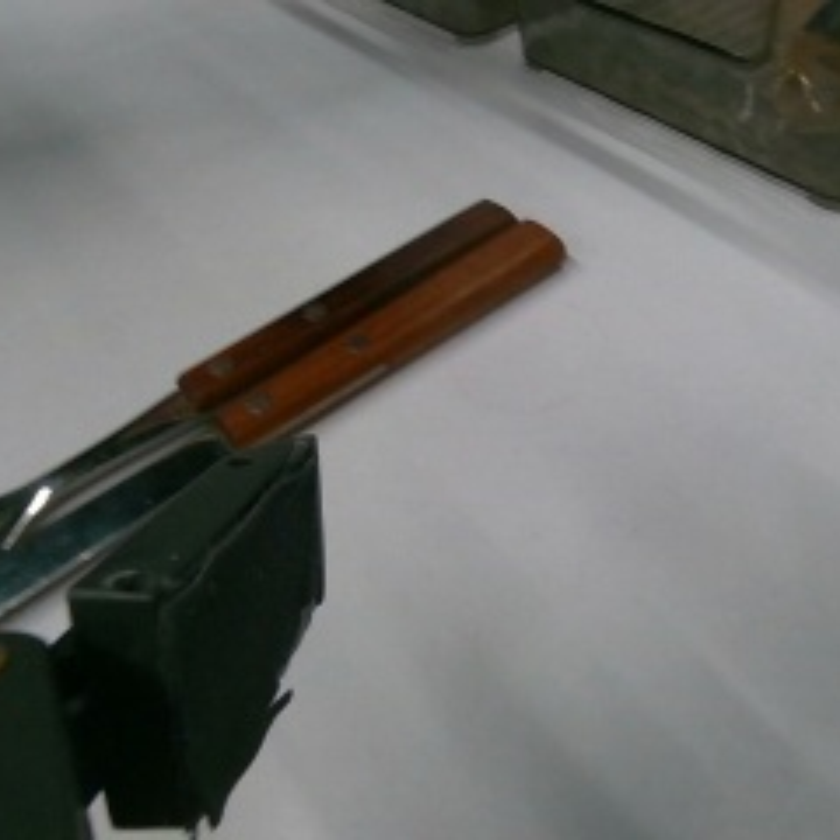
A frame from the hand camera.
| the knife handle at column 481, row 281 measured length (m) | 0.095 |
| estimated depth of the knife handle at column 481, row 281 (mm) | 193 |
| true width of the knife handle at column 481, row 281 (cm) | 1.5 |
